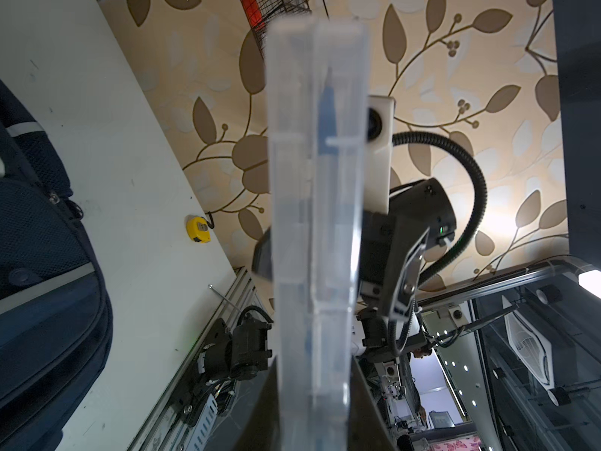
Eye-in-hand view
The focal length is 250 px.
**Question:** Tell me the distance from the viewpoint to the spot at (505,39). (in cm) Reply in plain English.
**Answer:** 54.6 centimetres from the camera.

**Question:** By how much does the camera's distance to the spot at (219,290) exceed its distance to the spot at (39,189), in cm? Reply in plain English.
**Answer:** 37.3 centimetres more distance.

**Question:** Camera distance of the spot at (420,186), in cm? Reply in plain English.
**Answer:** 25.9 centimetres from the camera.

**Question:** From this vantage point, how far off is the spot at (384,80), in cm? Reply in plain English.
**Answer:** About 59.7 centimetres.

**Question:** Does the gap between the lens and the spot at (259,424) exceed 3 centimetres?
**Answer:** yep

